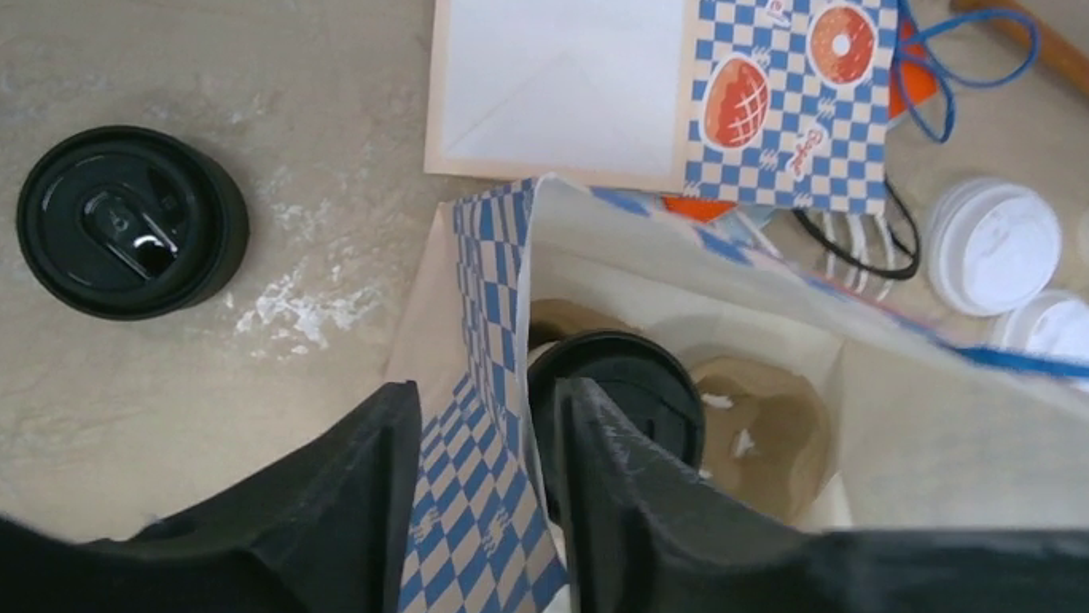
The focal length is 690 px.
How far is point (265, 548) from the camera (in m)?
0.069
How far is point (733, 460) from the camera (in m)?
0.434
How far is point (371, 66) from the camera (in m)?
0.383
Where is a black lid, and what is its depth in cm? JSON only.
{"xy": [134, 218], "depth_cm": 30.1}
